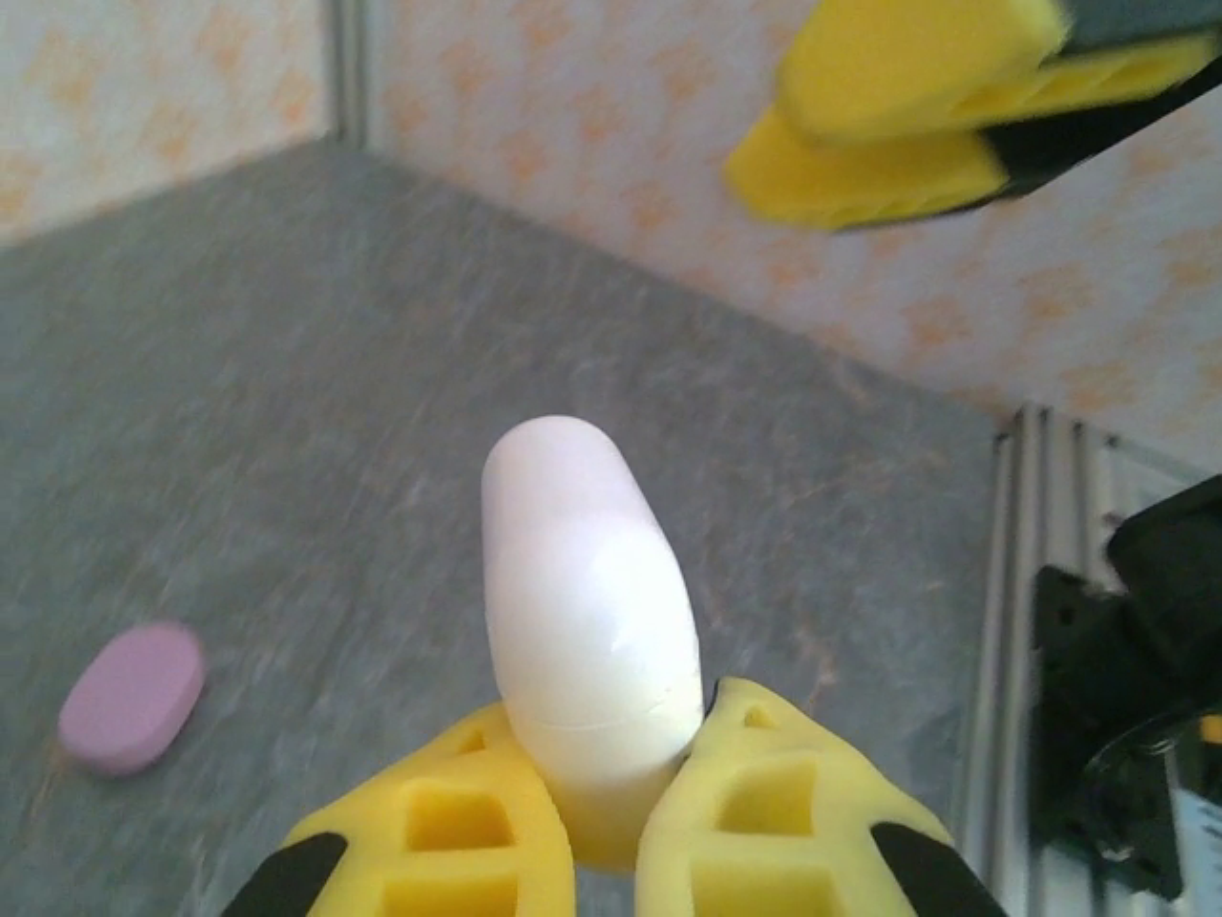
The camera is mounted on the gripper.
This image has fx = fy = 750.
Q1. width of the white charging case at (583, 612)?
A1. 2.1 cm

Q2. I'm curious how long the white charging case at (583, 612) is.
A2. 5.4 cm

Q3. What's the z-distance of the white charging case at (583, 612) from the camera?
A3. 7.1 cm

